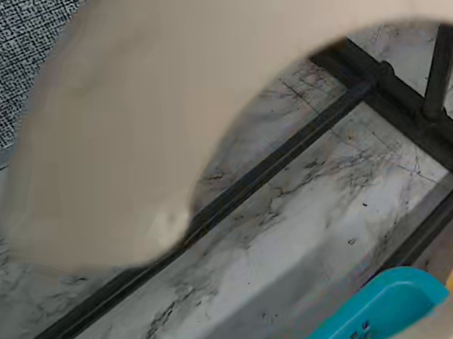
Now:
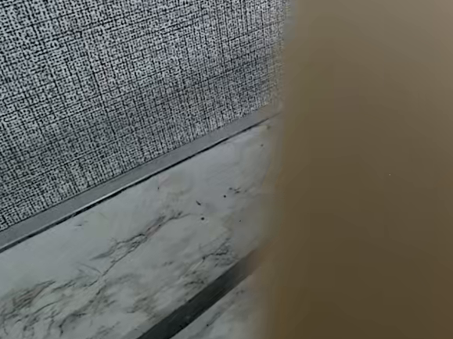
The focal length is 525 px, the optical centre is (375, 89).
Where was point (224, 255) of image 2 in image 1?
[219, 178]
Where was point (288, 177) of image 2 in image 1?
moved
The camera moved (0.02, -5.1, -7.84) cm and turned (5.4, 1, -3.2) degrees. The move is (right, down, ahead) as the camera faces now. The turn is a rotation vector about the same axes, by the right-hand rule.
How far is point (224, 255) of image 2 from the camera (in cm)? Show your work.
Match in image 1: (219, 178)
Lens distortion: small, but non-square pixels can throw off triangulation
Depth by eye ≈ 58.2 cm
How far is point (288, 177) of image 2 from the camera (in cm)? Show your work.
Match in image 1: it moved, so can't triangulate
Depth by eye ≈ 6.0 cm
